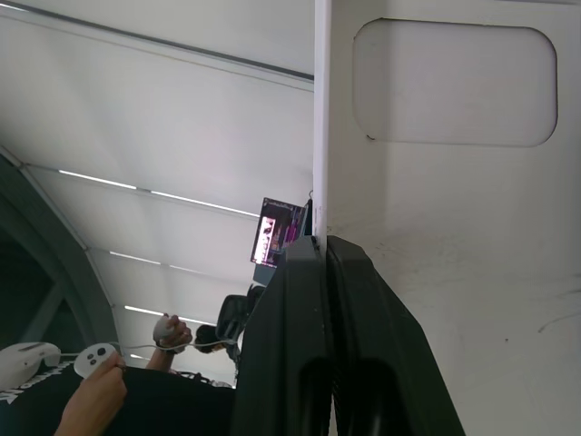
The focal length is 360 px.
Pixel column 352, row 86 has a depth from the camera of 12 centimeters.
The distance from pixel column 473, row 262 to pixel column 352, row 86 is 7 centimeters.
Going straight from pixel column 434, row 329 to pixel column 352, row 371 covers 7 centimeters.
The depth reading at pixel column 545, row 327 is 12 centimeters.
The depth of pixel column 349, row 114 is 12 centimeters.
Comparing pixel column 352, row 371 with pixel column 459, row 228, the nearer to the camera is pixel column 352, row 371.
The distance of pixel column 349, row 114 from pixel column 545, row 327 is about 10 centimeters.
